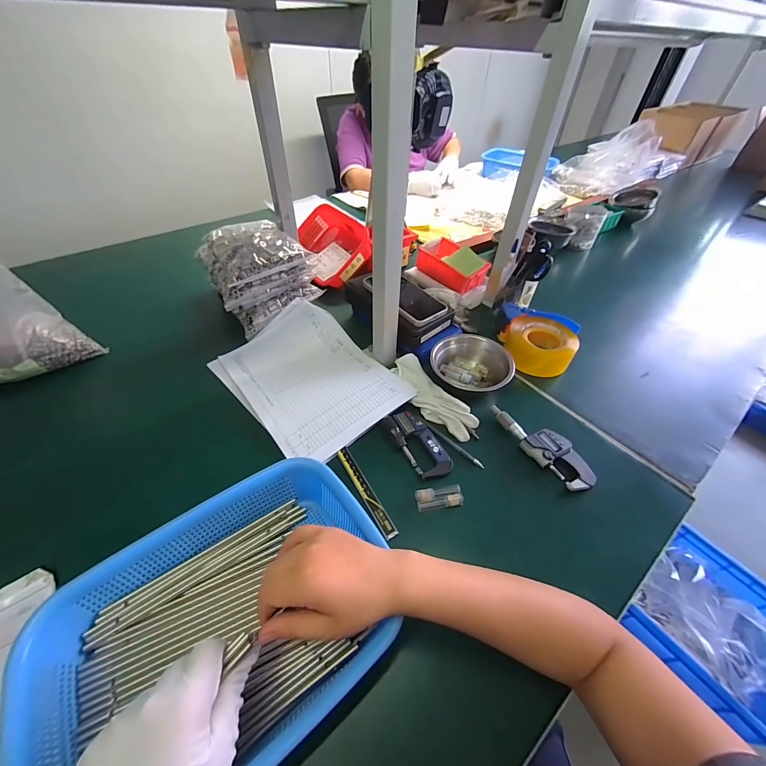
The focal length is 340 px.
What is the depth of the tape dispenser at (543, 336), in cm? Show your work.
Edges: (498, 339), (579, 340)
True span: about 14.8 cm
Span in the image = sqrt((579 - 498)^2 + (340 - 339)^2) = 81 px
Depth = focal length * true span / span in the image = 340 * 14.8 / 81 = 62.1 cm
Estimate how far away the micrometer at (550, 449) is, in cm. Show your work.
Edges: (495, 405), (592, 487)
True span: about 18.0 cm
Span in the image = sqrt((592 - 495)^2 + (487 - 405)^2) = 127 px
Depth = focal length * true span / span in the image = 340 * 18.0 / 127 = 48.2 cm
